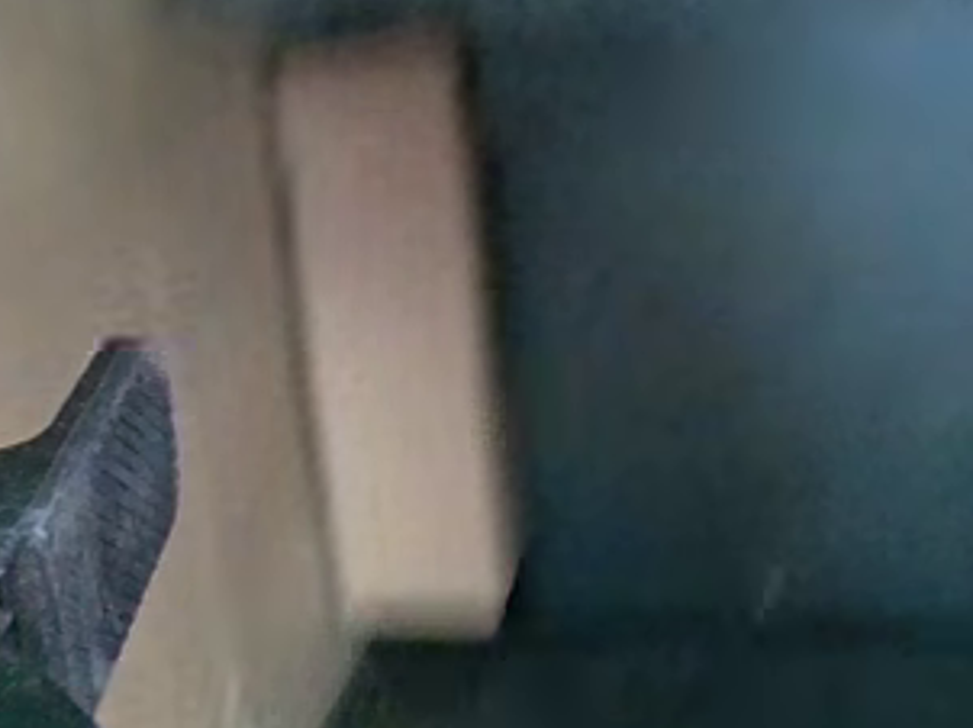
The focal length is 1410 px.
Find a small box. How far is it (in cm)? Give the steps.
Position in the image: (394, 333)
Endpoints: (301, 355), (492, 325)
Size in pixels = √((492 − 301)² + (355 − 325)²) = 193 px
Actual size ≈ 6.1 cm
Depth = focal length × actual size / size in pixels = 1410 × 6.1 / 193 = 44.6 cm
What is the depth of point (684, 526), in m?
0.447
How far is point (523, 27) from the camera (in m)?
0.385
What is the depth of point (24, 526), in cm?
12.1
